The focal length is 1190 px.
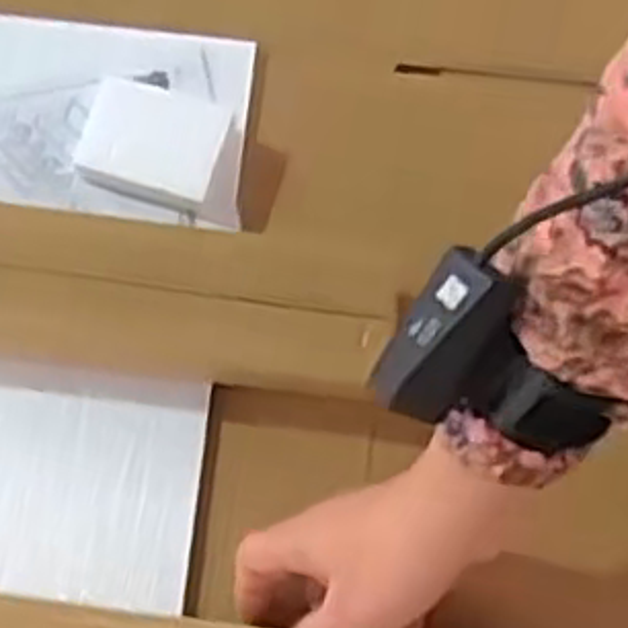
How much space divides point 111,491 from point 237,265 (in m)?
0.146

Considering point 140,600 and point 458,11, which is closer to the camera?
point 140,600

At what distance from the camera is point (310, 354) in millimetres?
640

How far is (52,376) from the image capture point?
26.34 inches

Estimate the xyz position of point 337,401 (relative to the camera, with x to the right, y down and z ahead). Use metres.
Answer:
(0.012, 0.048, 0.677)

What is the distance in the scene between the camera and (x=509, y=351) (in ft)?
1.628

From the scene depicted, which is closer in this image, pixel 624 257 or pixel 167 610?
pixel 624 257

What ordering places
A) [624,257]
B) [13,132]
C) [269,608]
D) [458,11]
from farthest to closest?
[458,11] → [13,132] → [269,608] → [624,257]

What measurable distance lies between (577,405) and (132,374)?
0.876ft

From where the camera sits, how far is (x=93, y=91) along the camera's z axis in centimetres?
70.7

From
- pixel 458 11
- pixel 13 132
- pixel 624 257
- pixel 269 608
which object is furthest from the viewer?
pixel 458 11

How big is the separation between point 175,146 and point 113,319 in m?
0.114

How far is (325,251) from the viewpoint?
650 mm

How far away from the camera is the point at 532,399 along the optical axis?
1.648 ft

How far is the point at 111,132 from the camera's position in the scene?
68.4 cm

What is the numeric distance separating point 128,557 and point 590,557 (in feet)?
0.815

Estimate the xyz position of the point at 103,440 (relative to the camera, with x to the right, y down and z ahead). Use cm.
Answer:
(-11.9, 7.2, 67.2)

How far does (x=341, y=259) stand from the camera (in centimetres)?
65.0

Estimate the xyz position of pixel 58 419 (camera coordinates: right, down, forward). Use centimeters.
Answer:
(-14.6, 6.1, 67.5)

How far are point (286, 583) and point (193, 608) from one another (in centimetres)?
6.1

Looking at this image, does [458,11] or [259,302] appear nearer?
[259,302]

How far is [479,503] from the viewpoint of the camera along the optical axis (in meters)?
0.535

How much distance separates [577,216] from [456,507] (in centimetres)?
14.2
